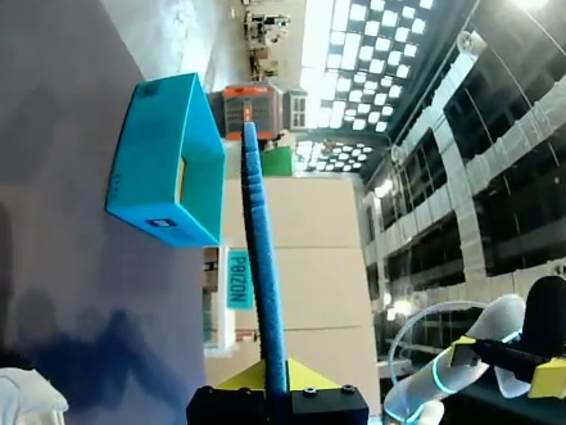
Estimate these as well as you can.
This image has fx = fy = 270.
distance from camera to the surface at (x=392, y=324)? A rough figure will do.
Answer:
Its depth is about 746 cm.
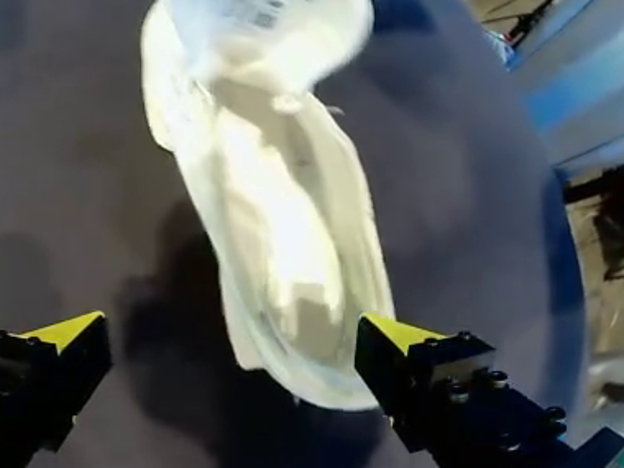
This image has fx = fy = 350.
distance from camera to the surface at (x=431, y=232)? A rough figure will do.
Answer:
Its depth is about 28 cm.
